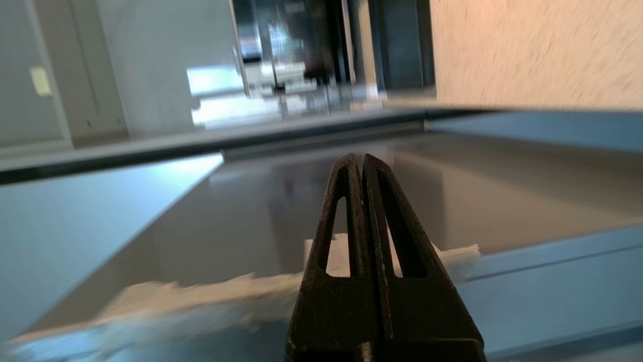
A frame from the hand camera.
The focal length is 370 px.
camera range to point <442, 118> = 75.3cm
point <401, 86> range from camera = 59.8cm
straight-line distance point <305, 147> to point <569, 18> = 48.2cm
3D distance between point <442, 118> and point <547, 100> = 47.2cm
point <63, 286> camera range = 70.7cm
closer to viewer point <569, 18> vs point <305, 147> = point <569, 18>
